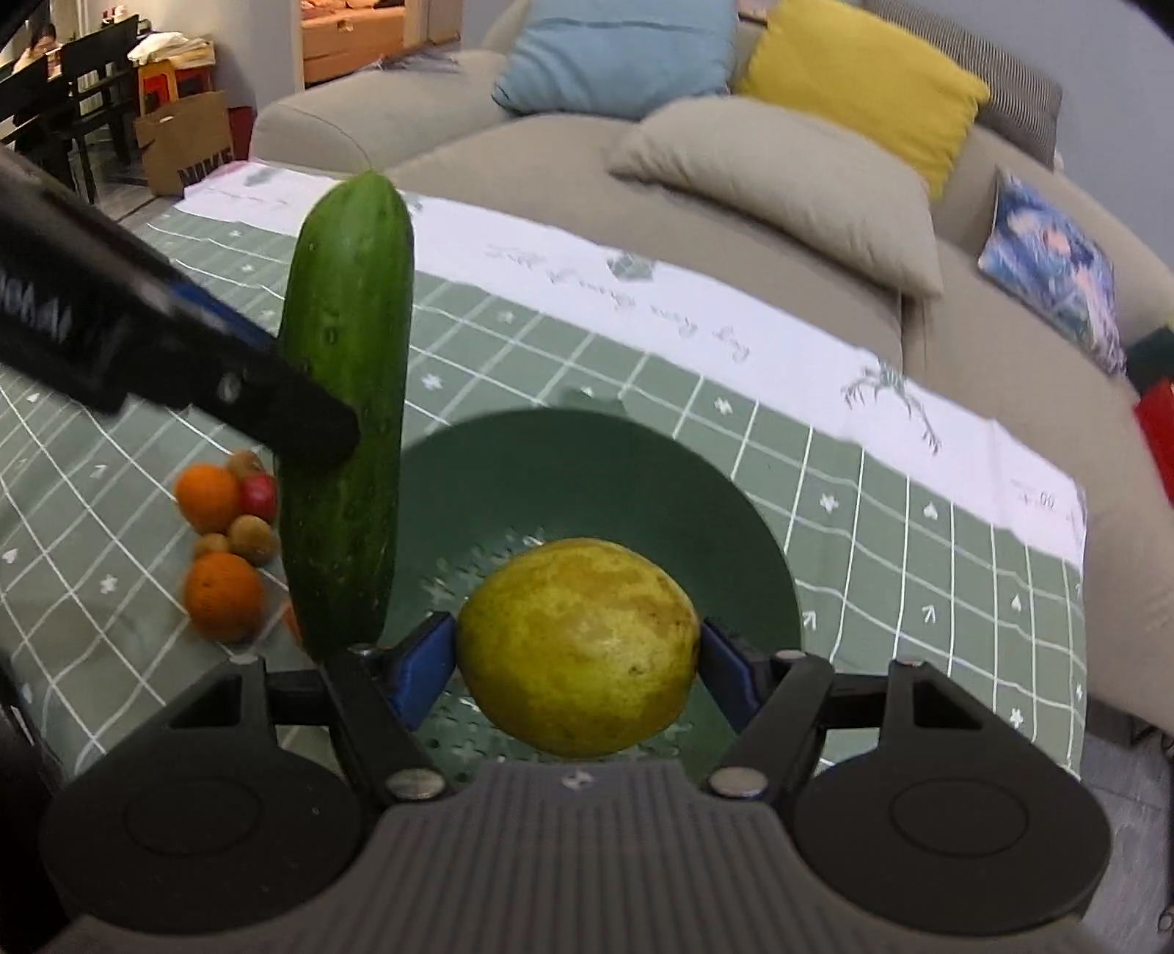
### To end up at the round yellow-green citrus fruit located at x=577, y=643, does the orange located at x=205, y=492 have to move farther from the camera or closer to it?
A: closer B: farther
A

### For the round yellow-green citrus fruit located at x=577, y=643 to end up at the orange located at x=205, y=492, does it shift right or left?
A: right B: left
B

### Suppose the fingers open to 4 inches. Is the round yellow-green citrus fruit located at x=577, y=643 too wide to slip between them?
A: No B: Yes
A

